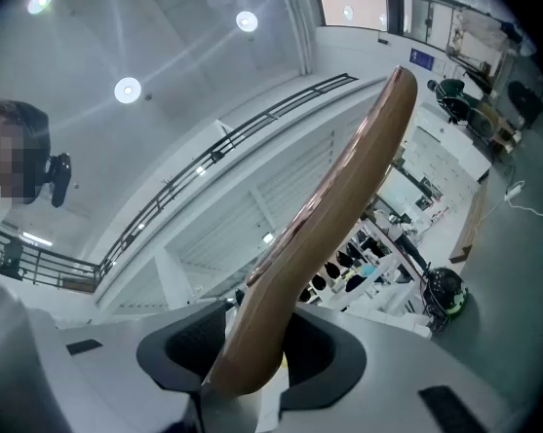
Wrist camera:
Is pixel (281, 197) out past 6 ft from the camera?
Yes.

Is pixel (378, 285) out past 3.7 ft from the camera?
Yes.

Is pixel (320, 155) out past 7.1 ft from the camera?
Yes.

